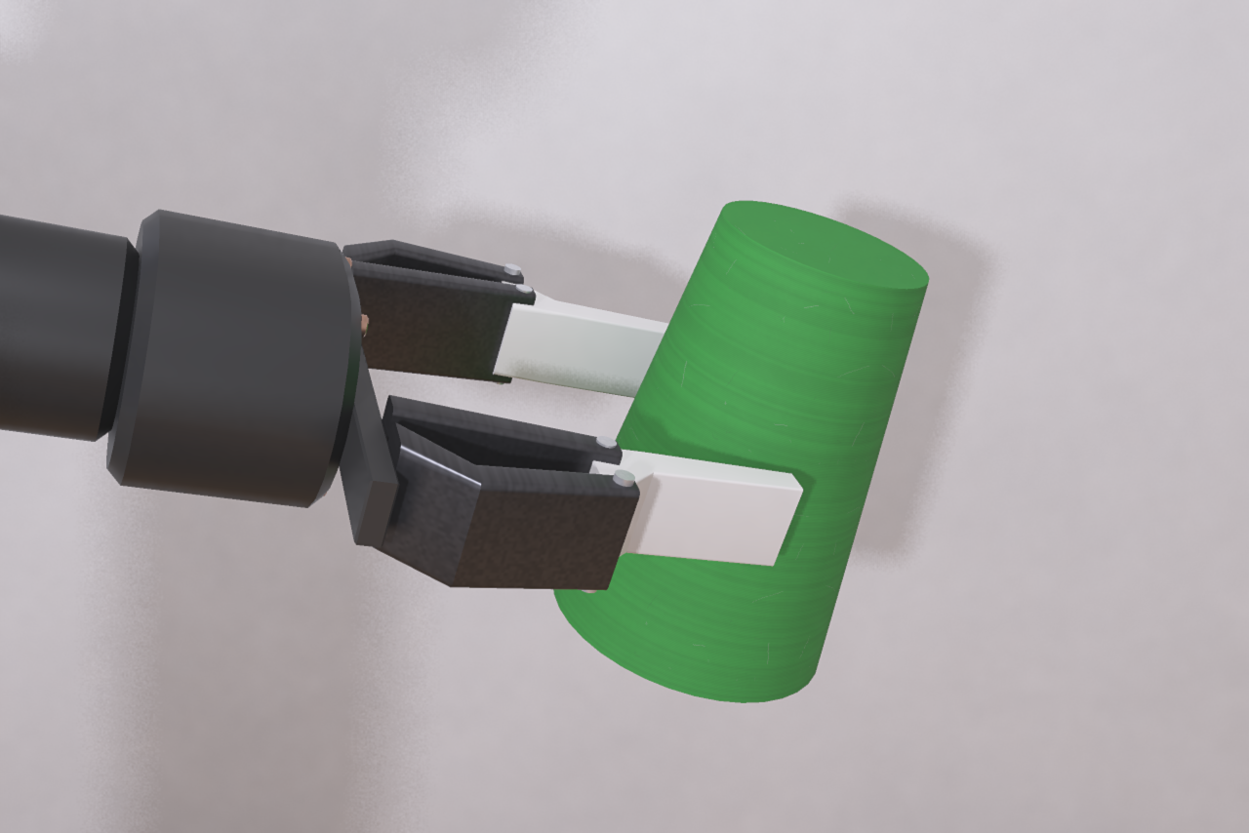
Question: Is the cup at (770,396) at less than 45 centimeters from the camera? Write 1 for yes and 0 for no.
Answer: 1

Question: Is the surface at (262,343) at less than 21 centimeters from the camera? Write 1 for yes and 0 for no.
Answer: 0

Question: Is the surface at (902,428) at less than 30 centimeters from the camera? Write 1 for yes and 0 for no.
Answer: 0

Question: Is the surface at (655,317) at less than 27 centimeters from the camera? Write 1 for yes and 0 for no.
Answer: 0

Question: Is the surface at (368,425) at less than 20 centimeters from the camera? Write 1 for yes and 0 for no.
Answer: 0

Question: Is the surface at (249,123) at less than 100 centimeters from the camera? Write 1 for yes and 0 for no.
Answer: 1

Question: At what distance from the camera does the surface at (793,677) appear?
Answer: 37.7 centimeters.

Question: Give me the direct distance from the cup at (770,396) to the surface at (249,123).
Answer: 30.2 centimeters.

